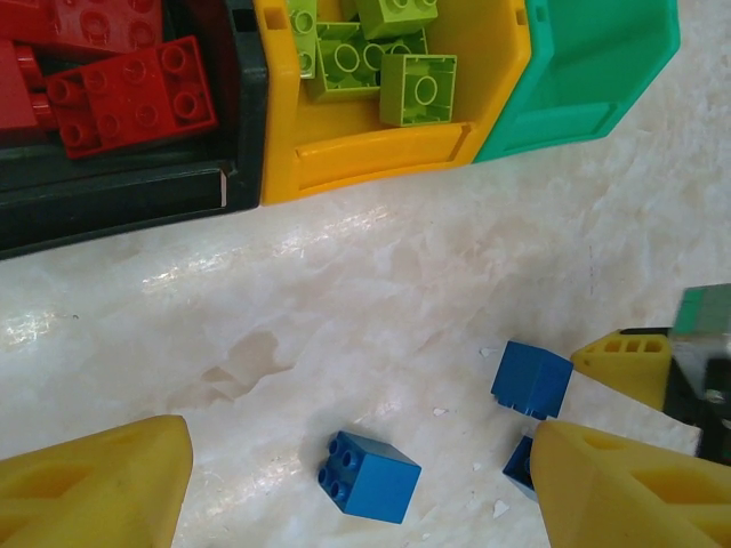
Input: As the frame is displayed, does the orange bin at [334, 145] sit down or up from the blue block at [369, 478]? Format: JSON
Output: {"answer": "up"}
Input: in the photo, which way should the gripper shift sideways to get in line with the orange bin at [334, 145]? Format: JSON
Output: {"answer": "left"}
